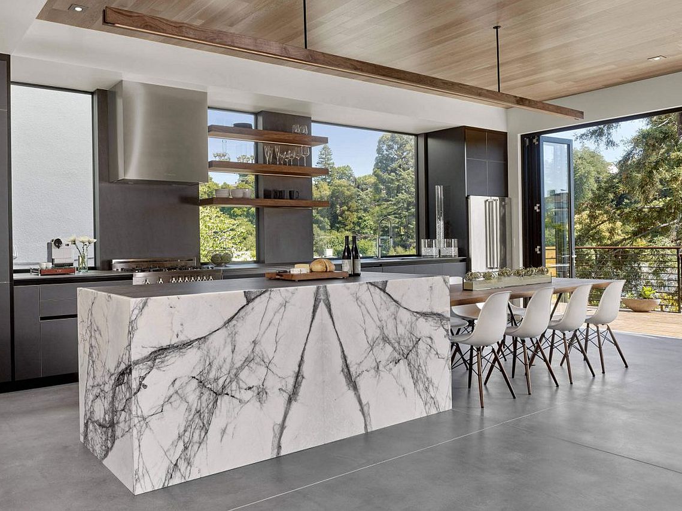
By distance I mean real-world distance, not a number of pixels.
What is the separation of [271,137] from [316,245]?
5.02 feet

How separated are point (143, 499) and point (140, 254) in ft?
11.0

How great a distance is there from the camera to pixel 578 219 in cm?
1160

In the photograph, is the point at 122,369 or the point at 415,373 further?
the point at 415,373

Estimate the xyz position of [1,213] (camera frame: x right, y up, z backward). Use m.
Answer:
(-2.61, 0.33, -4.38)

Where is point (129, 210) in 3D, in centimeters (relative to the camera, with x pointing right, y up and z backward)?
(-203, 43, -546)

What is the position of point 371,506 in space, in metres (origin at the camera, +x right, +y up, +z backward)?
(0.13, -1.06, -2.39)

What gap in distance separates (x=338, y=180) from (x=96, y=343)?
464 centimetres

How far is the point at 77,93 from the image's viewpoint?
5.35 metres

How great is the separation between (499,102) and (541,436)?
296cm

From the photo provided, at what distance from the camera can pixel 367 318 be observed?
3.32 meters

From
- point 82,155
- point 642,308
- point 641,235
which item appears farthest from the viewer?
point 641,235

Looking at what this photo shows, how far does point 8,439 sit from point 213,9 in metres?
3.19

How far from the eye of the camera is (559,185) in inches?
303

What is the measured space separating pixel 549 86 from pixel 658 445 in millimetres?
4821

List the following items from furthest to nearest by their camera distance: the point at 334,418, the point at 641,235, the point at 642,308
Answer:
the point at 641,235, the point at 642,308, the point at 334,418

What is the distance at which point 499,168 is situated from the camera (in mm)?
7913

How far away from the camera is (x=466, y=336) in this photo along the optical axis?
412 cm

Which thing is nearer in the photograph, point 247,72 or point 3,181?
point 3,181

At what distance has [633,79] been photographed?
20.9ft

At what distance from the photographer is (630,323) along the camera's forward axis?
7480 millimetres

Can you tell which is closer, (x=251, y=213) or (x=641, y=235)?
(x=251, y=213)

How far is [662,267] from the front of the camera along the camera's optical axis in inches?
366
